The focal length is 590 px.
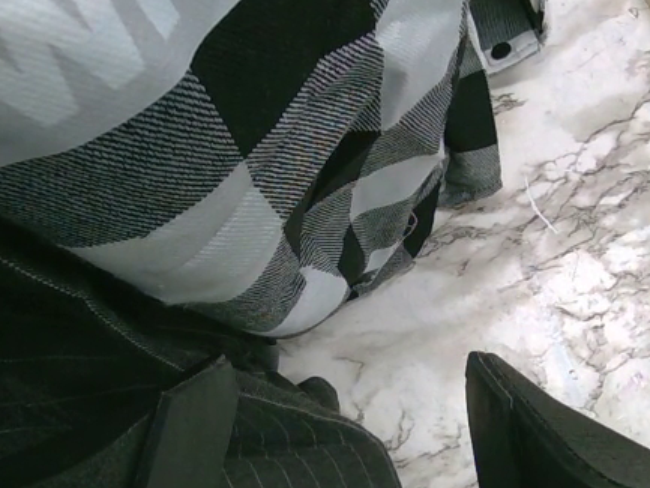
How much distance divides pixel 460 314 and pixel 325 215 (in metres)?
0.17

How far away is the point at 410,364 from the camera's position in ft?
1.07

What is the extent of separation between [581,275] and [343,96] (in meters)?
0.26

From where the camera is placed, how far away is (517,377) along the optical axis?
119mm

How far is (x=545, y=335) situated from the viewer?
0.33 metres

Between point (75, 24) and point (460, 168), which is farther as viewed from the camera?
point (460, 168)

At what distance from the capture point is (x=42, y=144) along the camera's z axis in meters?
0.08

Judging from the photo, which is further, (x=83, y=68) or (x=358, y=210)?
(x=358, y=210)

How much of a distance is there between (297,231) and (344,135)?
0.101 feet

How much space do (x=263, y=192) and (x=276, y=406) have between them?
0.376ft

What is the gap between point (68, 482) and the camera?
0.235ft

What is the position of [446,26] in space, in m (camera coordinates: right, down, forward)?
(0.029, -0.052, 0.144)

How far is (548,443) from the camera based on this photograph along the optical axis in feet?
0.27

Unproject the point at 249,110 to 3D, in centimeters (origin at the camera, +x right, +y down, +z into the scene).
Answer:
(-1.2, -2.2, 9.9)

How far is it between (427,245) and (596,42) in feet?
0.59

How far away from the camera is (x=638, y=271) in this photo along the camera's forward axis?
1.092 feet

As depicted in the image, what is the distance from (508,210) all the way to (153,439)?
0.29 m

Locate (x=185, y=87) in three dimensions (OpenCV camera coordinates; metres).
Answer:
(-0.019, -0.021, 0.085)

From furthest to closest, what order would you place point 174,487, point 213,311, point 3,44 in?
point 213,311
point 174,487
point 3,44

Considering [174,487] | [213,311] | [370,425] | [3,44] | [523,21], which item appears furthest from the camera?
[523,21]

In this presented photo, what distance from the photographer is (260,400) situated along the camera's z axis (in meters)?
0.20

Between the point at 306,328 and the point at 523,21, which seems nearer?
the point at 306,328

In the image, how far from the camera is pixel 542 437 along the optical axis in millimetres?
85
